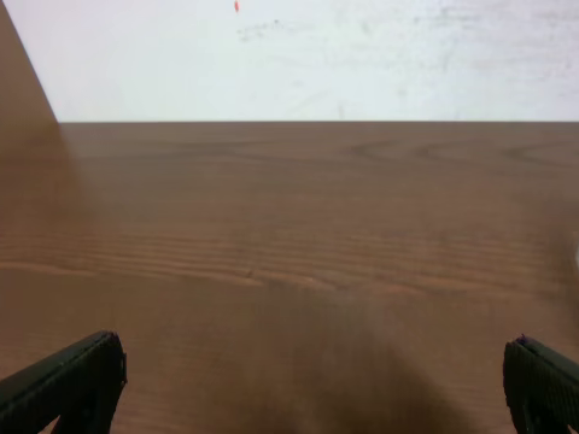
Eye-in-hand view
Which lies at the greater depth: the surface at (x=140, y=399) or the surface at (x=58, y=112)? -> The surface at (x=58, y=112).
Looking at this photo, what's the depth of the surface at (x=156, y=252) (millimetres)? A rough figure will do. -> Roughly 387 mm.
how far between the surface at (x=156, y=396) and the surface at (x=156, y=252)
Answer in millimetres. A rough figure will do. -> Roughly 155 mm.
